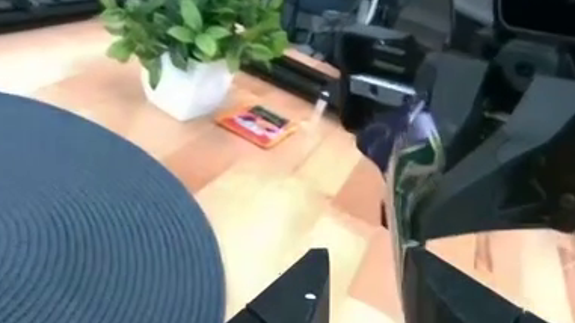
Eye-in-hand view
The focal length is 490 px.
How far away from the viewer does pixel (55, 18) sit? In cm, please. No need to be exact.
60 centimetres.
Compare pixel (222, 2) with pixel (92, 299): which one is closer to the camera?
Pixel (92, 299).
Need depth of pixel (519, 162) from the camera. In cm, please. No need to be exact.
16 centimetres.
